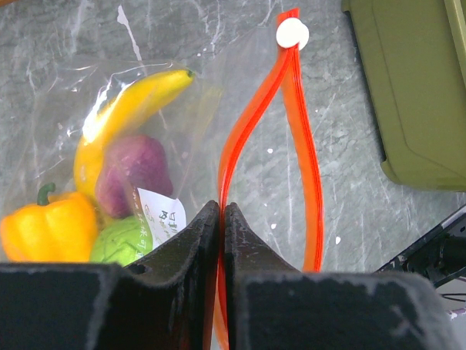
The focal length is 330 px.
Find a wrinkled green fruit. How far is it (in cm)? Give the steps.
Location: (124, 241)
Edges: (90, 258), (149, 229)
Size in the image = sqrt((149 - 90)^2 + (258 - 229)^2) = 66 px
True size: about 5.3 cm
Depth = focal length * true size / size in the image = 330 * 5.3 / 66 = 26.5 cm
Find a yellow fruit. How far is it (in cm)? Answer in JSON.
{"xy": [153, 92], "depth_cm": 27.3}
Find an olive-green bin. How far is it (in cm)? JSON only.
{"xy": [425, 21], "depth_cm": 37.7}
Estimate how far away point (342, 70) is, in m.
0.491
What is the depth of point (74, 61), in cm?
33.3
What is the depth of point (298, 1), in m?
0.467
